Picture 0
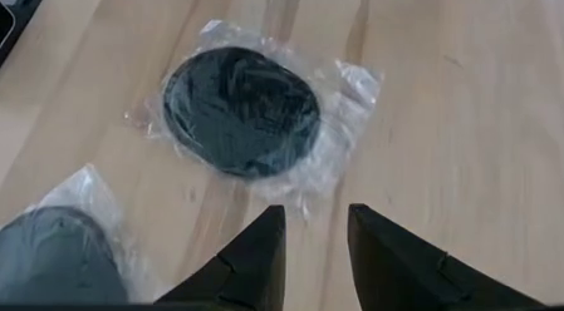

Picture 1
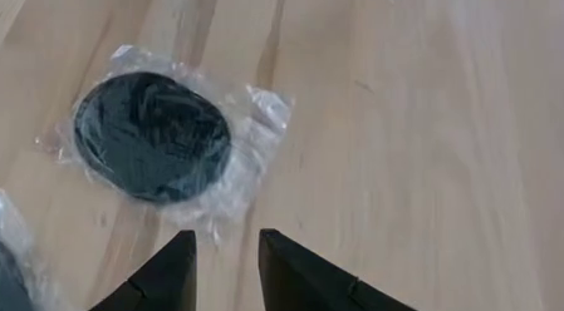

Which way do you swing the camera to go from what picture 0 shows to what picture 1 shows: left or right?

Right

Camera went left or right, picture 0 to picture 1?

Right

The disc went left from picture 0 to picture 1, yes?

Yes

